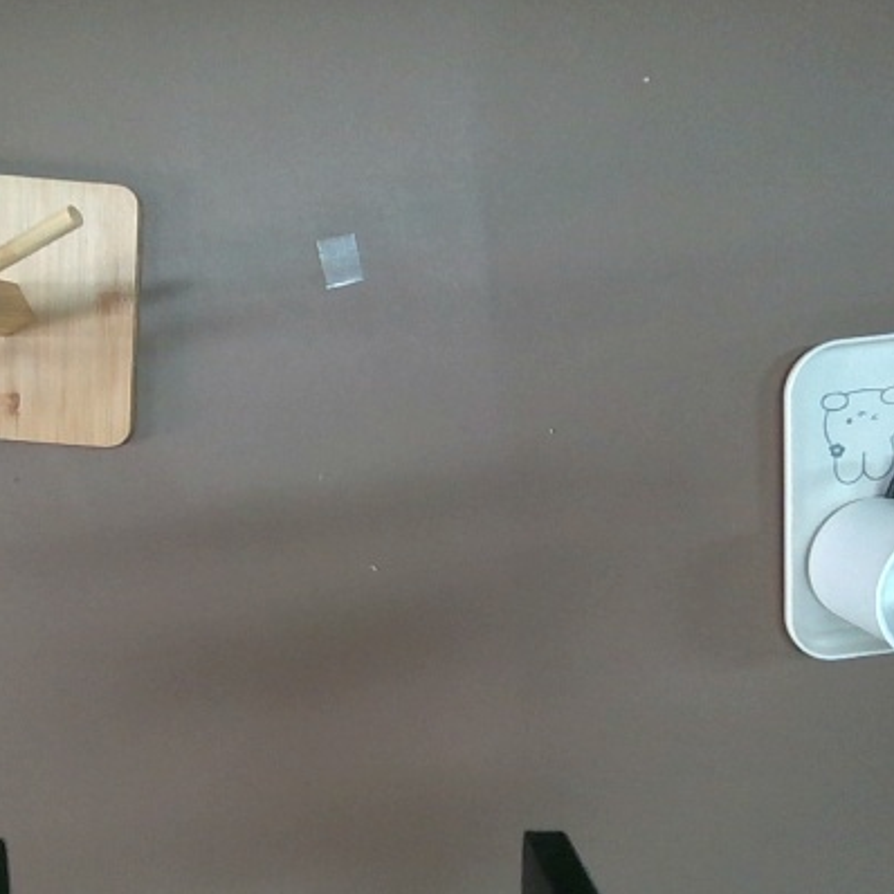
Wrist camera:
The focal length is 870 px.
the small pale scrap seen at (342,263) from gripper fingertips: 44 cm
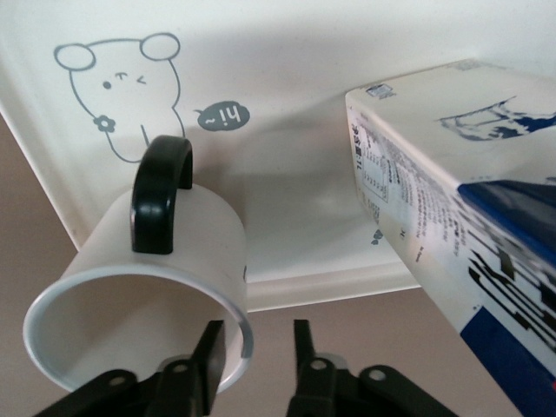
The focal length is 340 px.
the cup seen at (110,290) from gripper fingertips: 9 cm
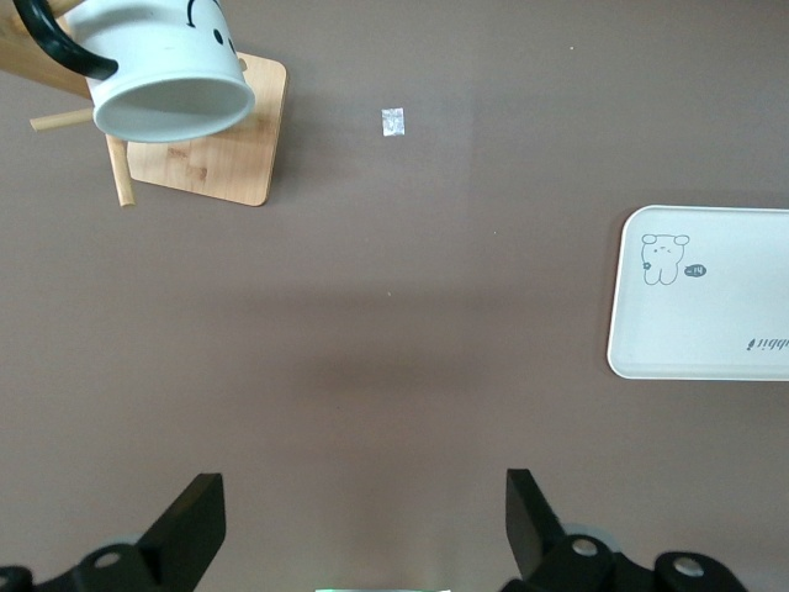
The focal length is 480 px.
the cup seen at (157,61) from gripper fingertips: 25 cm
